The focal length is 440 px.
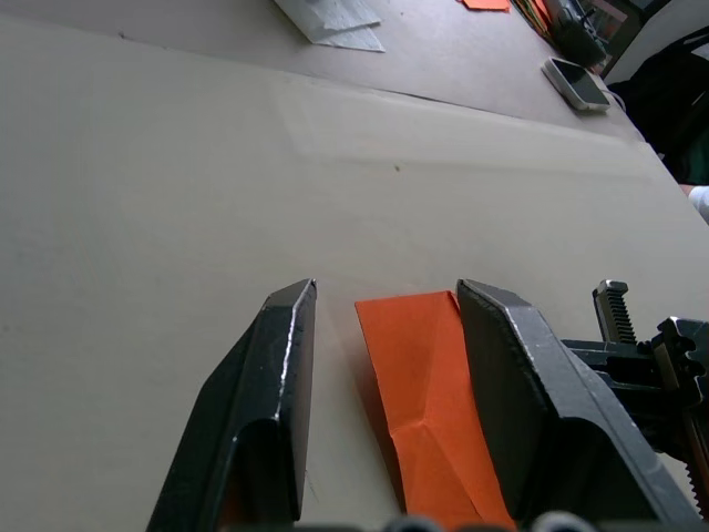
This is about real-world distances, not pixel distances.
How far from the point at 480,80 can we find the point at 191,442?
350mm

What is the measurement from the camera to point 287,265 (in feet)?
0.519

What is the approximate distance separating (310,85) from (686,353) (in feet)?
0.662

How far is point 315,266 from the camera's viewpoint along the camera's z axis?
16.4 centimetres

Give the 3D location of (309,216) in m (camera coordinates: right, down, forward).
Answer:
(-0.018, -0.019, 0.176)

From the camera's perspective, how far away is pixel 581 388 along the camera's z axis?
0.063m

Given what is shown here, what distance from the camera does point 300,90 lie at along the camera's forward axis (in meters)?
0.218

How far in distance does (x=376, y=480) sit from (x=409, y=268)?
87mm

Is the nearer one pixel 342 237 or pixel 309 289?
pixel 309 289

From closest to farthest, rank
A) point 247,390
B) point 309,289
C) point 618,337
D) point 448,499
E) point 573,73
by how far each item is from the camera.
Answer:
point 247,390 < point 309,289 < point 448,499 < point 618,337 < point 573,73

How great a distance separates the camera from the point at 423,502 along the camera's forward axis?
0.141 metres

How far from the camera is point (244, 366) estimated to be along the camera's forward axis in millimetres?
66

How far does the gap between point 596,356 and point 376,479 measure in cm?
9.7

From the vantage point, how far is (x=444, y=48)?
1.105 ft

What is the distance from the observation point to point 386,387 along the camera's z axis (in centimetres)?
15.2

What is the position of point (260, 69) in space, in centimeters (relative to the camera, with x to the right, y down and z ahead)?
(-4.6, -9.5, 21.0)

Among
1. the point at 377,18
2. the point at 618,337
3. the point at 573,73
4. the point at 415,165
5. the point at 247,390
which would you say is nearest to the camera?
the point at 247,390

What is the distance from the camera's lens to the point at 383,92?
260 millimetres

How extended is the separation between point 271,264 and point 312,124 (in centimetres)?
8.6

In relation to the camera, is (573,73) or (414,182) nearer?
(414,182)

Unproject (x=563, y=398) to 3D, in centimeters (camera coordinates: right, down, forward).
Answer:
(2.9, 1.9, 6.1)

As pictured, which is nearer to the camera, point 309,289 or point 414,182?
point 309,289
